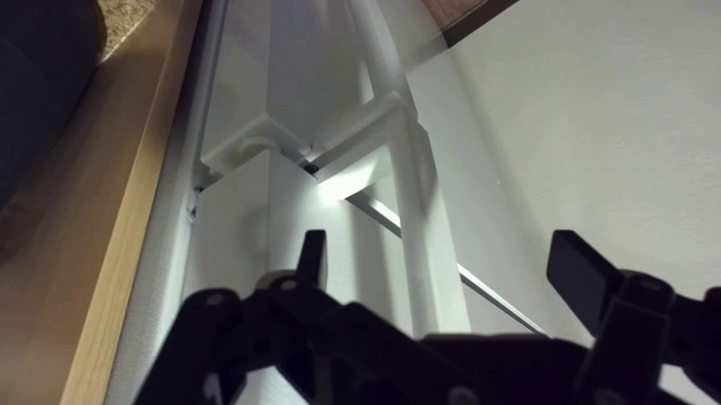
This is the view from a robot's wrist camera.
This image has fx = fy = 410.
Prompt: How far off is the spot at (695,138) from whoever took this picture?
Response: The depth is 86.4 cm.

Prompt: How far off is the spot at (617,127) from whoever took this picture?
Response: The depth is 97.2 cm.

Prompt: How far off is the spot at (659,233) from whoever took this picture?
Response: The depth is 82.3 cm.

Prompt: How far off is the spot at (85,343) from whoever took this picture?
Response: The depth is 20.2 cm.

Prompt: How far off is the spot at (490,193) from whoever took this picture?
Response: The depth is 82.1 cm.

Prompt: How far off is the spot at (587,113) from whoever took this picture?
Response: The depth is 103.2 cm.

